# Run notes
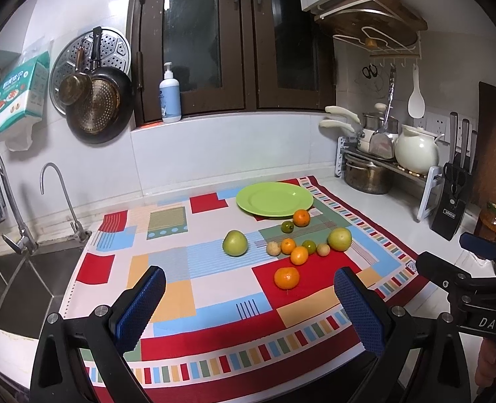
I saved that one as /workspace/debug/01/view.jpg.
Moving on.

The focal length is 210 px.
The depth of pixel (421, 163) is 41.2cm.
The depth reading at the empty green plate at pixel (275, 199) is 60.4cm.
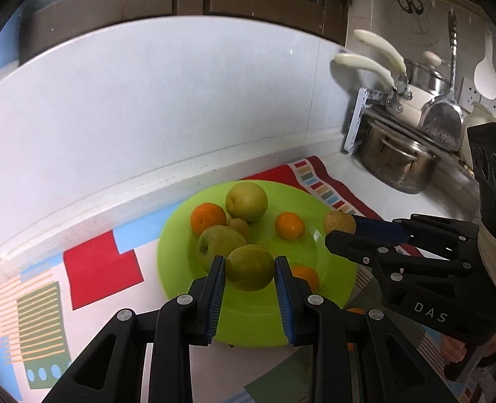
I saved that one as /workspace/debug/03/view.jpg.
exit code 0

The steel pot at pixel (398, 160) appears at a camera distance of 31.6cm.
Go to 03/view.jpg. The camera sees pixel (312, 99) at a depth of 32.4cm.
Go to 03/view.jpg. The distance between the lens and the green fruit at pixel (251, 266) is 10.8cm.
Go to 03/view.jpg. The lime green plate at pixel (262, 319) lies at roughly 15.8cm from the camera.
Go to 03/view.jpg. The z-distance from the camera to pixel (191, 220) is 22.0cm.
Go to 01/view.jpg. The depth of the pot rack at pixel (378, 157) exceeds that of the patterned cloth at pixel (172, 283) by 23.4cm.
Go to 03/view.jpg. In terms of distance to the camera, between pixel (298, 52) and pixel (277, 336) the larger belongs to pixel (298, 52).
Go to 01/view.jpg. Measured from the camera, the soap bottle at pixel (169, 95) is 50.0cm away.
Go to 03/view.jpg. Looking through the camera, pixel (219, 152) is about 28.5cm away.
